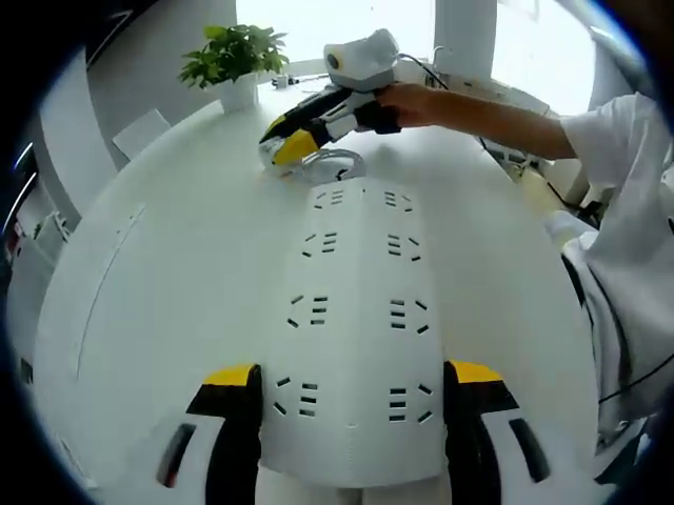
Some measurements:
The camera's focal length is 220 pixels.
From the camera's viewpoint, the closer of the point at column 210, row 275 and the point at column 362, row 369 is the point at column 362, row 369.
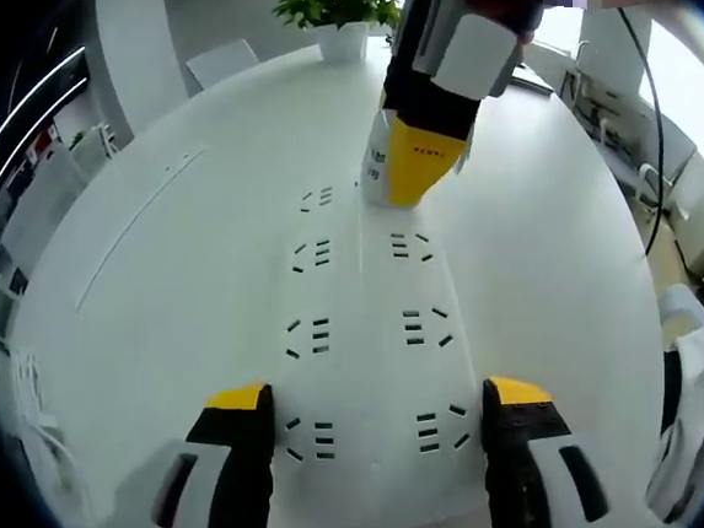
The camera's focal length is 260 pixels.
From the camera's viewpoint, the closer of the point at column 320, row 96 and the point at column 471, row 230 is the point at column 471, row 230.
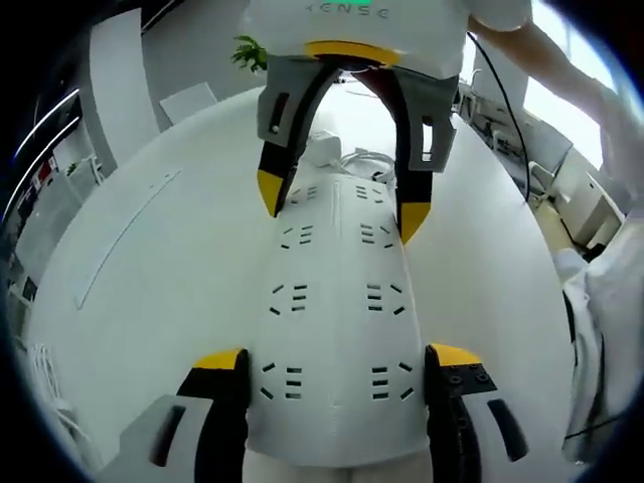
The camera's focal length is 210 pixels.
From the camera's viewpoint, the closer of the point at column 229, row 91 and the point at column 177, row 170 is the point at column 177, row 170.
